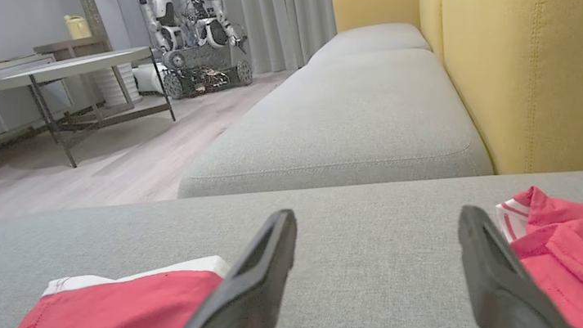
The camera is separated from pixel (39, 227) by 58.1 cm.
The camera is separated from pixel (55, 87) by 297.7 cm.
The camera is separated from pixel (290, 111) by 89.6 cm.
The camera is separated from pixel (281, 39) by 392.2 cm.
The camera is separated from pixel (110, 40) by 373.8 cm.
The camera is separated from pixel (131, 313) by 24.4 cm.
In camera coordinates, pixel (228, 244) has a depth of 40.0 cm.
